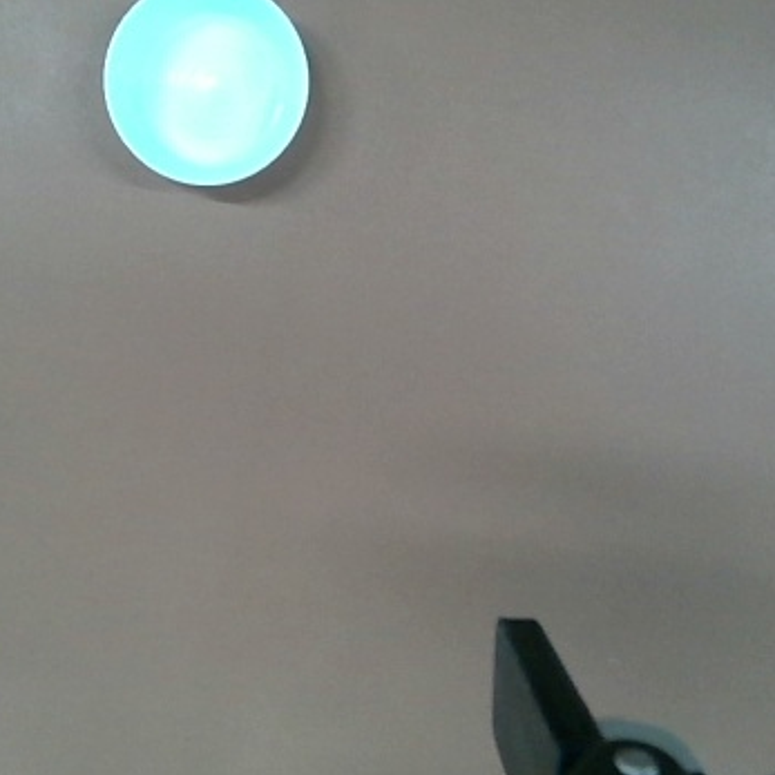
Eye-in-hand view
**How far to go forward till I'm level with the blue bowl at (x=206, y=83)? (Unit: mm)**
around 389 mm

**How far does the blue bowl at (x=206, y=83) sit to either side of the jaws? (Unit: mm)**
47 mm to the left

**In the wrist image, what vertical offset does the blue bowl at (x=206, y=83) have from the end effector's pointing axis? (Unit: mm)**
163 mm up

